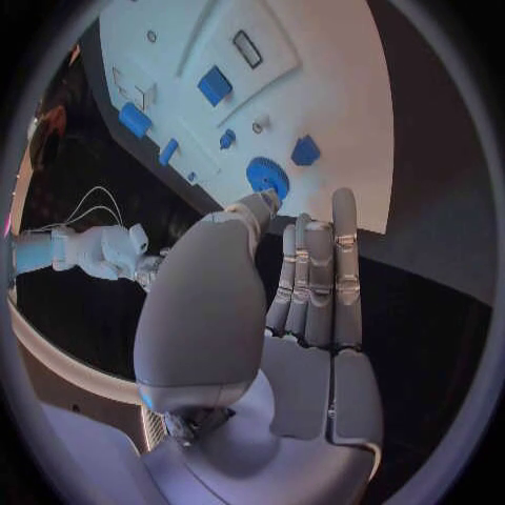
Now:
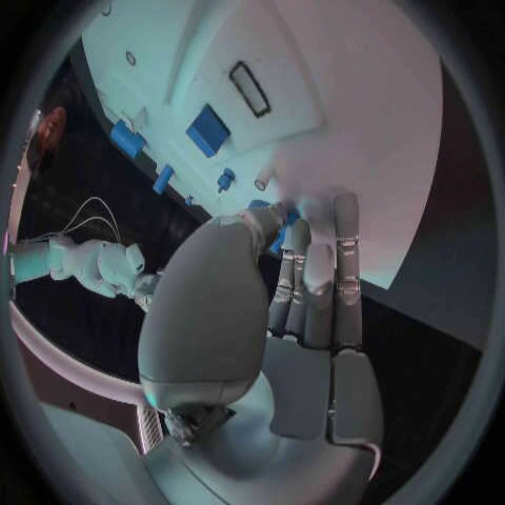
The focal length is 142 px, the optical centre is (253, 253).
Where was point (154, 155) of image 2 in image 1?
[158, 135]
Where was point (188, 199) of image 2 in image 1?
[190, 176]
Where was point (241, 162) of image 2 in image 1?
[240, 118]
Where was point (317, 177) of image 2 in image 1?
[302, 114]
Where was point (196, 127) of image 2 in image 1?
[206, 80]
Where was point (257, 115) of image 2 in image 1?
[252, 67]
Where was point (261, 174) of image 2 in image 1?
[257, 119]
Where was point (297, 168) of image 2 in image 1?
[286, 110]
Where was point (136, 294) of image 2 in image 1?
[139, 272]
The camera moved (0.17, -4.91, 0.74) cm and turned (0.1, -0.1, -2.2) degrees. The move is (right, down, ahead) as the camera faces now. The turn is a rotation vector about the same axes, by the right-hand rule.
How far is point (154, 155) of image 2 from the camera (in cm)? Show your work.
In image 1: (158, 135)
Lens distortion: too large to triangulate
Depth ≈ 20.6 cm
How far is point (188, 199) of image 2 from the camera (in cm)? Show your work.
In image 1: (190, 176)
Lens distortion: too large to triangulate
Depth ≈ 24.8 cm
